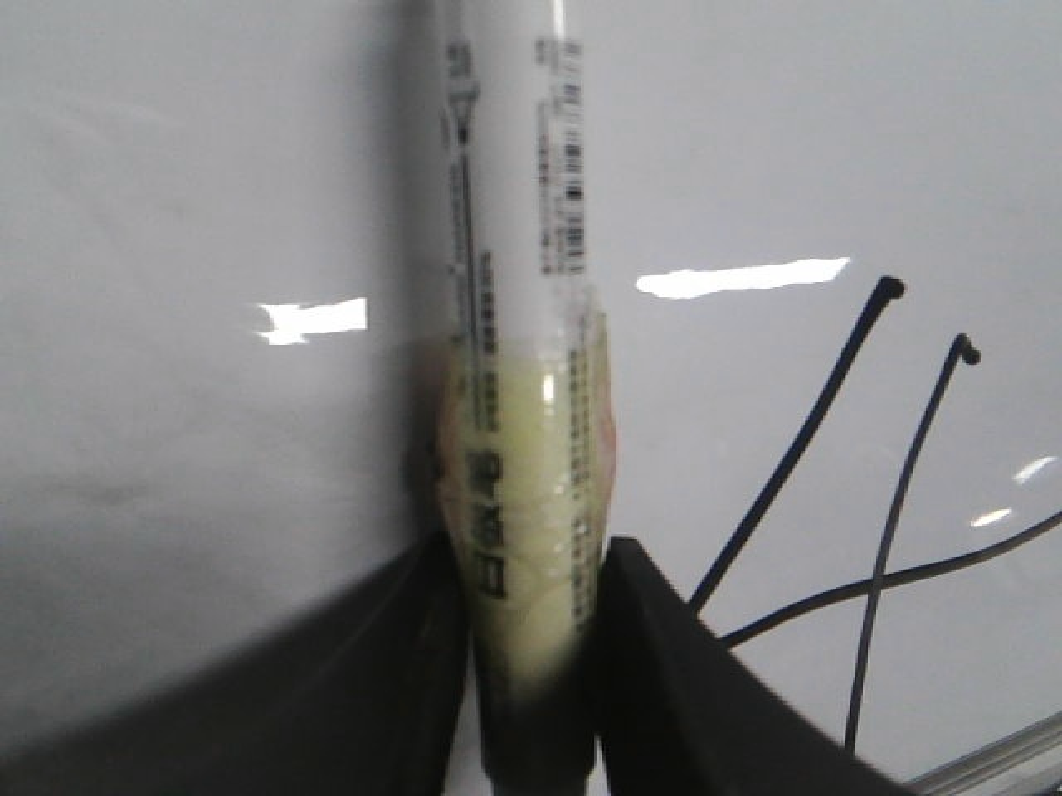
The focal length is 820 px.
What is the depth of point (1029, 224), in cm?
15.2
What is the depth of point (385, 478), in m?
0.107
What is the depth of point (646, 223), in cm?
11.4
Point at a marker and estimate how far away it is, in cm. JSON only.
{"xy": [525, 423], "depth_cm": 9.6}
